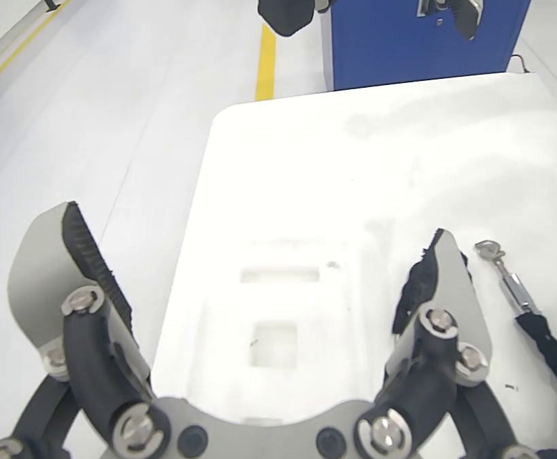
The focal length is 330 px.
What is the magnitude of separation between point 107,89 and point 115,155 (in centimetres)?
71.4

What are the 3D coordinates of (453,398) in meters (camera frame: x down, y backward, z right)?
(0.037, -0.073, 0.038)

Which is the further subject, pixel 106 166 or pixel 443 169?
pixel 106 166

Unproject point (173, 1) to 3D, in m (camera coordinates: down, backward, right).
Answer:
(-1.947, -2.604, -0.899)

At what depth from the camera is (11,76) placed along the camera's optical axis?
2407 mm

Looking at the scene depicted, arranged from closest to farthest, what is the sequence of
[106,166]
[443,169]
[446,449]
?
[446,449]
[443,169]
[106,166]

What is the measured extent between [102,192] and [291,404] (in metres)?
1.438

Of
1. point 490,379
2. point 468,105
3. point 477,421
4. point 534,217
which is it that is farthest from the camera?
point 468,105

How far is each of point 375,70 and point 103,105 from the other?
159.8 cm

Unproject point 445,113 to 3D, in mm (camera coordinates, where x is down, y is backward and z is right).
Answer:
(-198, -554, 287)

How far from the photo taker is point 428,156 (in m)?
0.509

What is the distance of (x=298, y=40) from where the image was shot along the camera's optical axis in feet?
6.271

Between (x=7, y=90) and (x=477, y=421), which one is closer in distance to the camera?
(x=477, y=421)

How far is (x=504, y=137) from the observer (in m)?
0.506

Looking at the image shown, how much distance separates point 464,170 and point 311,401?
0.390 m

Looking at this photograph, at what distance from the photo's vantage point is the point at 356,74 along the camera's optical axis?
3.761ft

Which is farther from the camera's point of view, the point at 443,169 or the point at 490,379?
the point at 443,169

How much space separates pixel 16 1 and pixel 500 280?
4.243 meters

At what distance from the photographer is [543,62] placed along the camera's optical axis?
4.909 feet

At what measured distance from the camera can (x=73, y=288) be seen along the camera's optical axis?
0.278 ft

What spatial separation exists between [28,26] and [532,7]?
418.3 cm

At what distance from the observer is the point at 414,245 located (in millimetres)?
430

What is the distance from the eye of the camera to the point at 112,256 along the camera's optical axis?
1243mm
